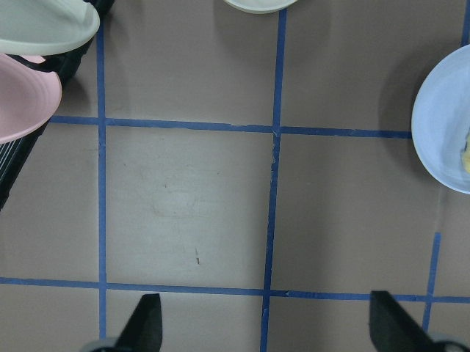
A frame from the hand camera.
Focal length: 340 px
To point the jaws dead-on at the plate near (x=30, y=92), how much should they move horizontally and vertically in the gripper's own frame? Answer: You'd move 27.1 centimeters left and 13.3 centimeters up.
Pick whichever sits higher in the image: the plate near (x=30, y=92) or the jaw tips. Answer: The plate near (x=30, y=92) is higher in the image.
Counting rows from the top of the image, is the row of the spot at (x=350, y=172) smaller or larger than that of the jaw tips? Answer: The row number is smaller for the spot at (x=350, y=172).
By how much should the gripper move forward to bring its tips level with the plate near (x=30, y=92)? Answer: That'd be 27.7 centimeters.
